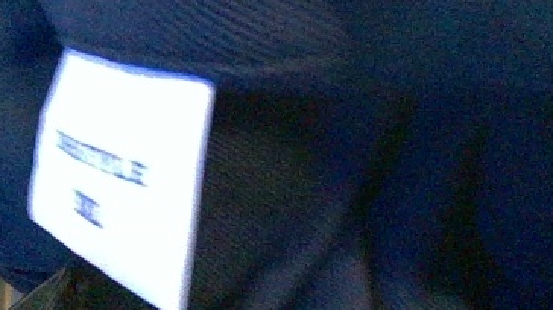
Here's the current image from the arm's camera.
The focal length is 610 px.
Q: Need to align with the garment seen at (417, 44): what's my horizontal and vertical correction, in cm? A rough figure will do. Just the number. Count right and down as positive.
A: (+1, -5)
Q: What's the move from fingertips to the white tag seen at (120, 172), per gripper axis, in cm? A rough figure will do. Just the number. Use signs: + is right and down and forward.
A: (-3, -3, -1)
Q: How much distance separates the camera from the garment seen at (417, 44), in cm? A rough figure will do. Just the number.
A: 6
